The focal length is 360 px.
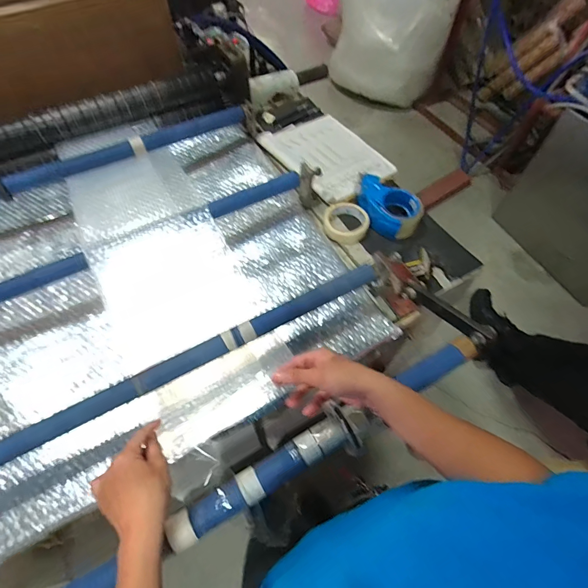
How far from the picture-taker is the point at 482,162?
6.628ft

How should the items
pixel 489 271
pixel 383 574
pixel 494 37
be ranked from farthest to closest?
pixel 494 37, pixel 489 271, pixel 383 574

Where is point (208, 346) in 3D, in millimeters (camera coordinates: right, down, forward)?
(-129, 78, 535)

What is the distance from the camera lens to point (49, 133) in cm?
81.0

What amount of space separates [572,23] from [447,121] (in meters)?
0.686

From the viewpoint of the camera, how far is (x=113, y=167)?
0.803 metres

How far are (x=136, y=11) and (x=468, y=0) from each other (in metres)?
2.159

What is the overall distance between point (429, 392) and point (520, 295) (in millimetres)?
752

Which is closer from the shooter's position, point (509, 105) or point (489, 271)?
point (489, 271)

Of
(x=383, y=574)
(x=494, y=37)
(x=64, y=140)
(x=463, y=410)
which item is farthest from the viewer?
(x=494, y=37)

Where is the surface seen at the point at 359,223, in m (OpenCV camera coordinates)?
(0.145, -0.155, 0.780)

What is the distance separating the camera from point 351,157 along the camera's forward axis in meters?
0.892

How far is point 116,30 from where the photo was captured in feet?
2.727

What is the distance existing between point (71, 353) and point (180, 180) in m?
0.389

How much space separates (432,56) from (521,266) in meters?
1.322

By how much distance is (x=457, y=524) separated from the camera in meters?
0.256

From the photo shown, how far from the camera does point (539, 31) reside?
1952mm

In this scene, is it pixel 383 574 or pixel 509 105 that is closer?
pixel 383 574

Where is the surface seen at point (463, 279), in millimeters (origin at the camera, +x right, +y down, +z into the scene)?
(345, -30, 723)

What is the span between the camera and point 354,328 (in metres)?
0.644

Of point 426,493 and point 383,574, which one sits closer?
point 383,574

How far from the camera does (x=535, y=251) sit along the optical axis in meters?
1.673

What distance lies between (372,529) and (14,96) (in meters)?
1.162
